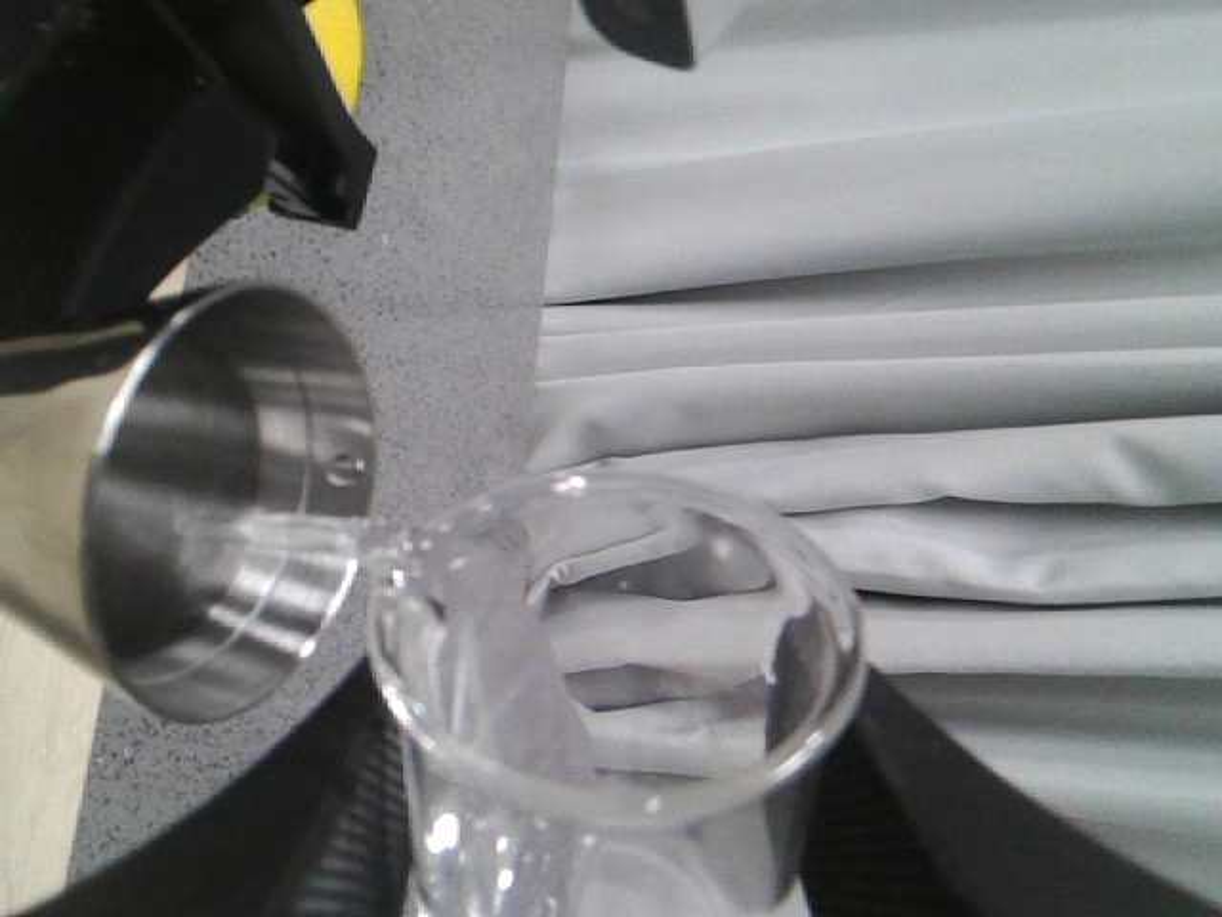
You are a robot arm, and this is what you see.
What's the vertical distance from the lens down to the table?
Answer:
0.230 metres
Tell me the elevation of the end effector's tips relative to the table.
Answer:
0.198 metres
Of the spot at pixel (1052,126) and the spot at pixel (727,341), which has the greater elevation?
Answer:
the spot at pixel (1052,126)
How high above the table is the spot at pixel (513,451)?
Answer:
0.000 metres
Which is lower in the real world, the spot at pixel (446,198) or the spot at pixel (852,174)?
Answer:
the spot at pixel (446,198)
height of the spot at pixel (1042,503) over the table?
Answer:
0.307 metres
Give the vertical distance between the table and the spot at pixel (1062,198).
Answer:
0.323 metres
